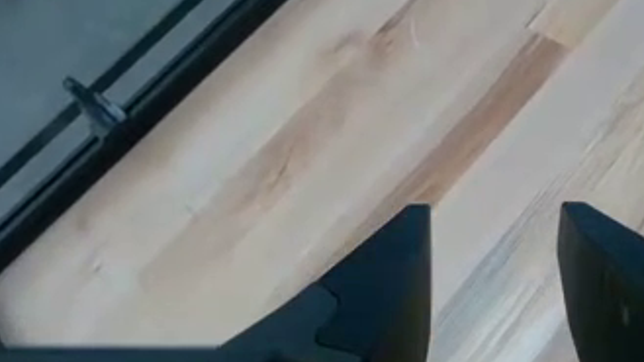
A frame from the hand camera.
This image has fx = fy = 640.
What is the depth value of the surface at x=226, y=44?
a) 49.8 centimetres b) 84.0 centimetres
a)
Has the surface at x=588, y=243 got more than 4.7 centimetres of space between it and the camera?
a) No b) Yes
b)
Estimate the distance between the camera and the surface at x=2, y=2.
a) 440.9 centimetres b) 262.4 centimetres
b)
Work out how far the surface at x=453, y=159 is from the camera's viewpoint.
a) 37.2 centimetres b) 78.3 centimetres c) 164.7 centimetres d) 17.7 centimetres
a)
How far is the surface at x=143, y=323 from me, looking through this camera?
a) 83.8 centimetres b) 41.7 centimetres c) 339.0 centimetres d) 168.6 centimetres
b)
